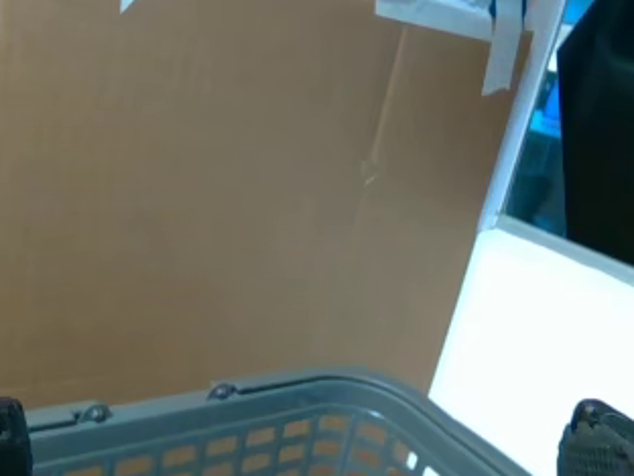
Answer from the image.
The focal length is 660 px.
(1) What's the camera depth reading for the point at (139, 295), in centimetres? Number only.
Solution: 55.4
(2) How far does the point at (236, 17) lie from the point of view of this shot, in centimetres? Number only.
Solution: 51.4
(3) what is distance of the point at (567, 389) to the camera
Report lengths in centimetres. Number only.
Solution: 78.4
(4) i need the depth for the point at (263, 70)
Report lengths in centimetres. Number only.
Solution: 54.8
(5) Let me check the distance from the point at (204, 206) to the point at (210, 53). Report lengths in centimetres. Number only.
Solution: 12.9
